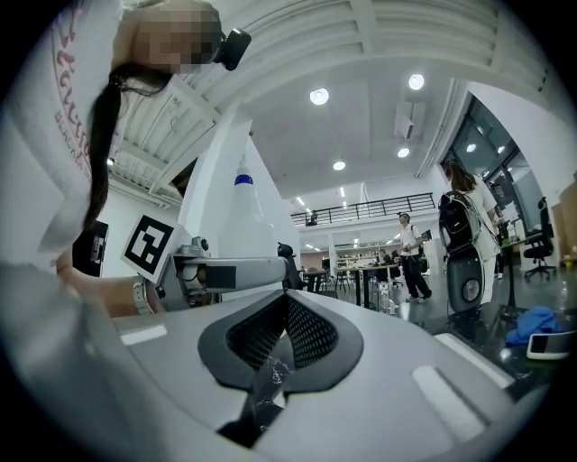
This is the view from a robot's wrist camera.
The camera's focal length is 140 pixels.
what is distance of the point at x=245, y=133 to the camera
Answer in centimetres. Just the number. 112.9
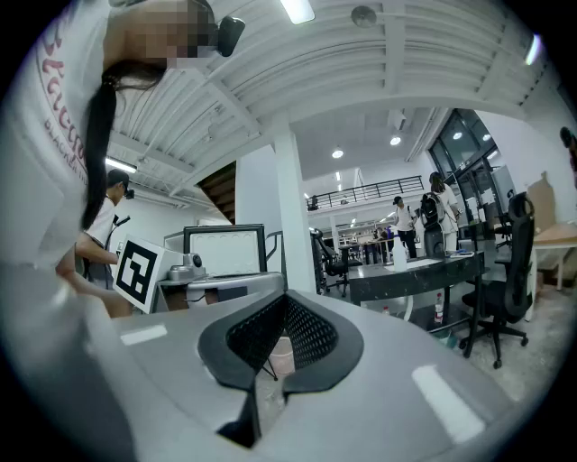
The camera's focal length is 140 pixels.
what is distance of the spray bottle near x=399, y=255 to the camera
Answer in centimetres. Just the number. 66.7
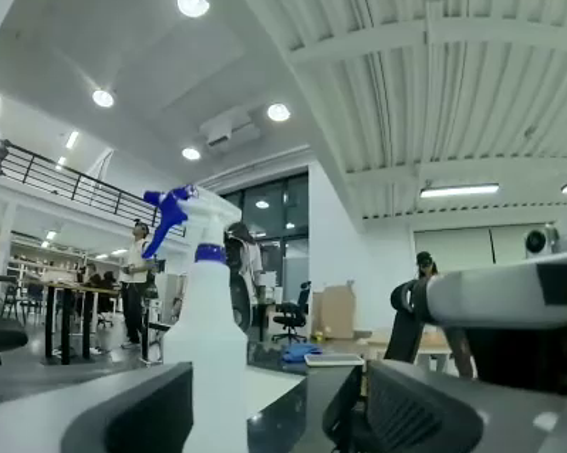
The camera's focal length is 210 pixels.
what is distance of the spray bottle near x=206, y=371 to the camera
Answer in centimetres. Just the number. 14.2
